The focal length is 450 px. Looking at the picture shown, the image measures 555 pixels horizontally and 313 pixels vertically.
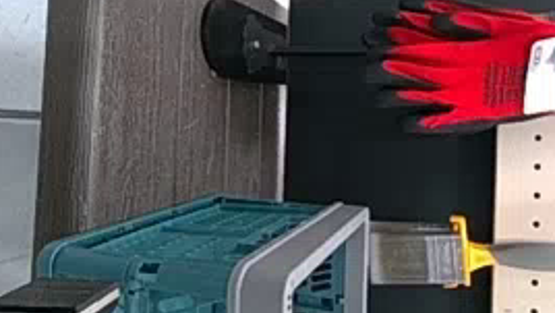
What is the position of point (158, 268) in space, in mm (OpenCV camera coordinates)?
(-63, 60, 258)

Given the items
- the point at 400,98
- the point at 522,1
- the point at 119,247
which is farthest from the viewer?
the point at 522,1

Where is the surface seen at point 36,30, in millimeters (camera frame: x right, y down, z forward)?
(-590, -314, 1160)

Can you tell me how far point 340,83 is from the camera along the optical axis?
570 mm

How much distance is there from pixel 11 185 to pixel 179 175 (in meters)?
0.88

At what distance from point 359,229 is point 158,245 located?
0.17 metres

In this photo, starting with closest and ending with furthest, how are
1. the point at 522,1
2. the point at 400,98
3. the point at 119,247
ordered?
the point at 119,247 < the point at 400,98 < the point at 522,1

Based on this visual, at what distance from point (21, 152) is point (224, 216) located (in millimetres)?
908

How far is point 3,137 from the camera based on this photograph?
109.2 centimetres

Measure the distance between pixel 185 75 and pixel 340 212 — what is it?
185mm

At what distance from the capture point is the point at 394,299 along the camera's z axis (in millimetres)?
532

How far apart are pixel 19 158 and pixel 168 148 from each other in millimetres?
894

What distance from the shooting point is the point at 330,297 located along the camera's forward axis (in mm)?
421

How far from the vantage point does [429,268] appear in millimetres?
423

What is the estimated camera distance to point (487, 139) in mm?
488

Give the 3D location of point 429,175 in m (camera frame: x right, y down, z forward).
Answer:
(0.181, 0.023, 0.519)

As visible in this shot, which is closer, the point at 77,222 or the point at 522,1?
the point at 77,222

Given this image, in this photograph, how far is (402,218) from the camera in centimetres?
53.3

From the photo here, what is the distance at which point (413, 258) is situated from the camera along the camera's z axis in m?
0.43

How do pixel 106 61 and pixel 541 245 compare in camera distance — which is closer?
pixel 106 61

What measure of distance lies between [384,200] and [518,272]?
0.17 m

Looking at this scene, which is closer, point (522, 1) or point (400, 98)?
point (400, 98)

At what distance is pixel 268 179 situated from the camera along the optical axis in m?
0.60
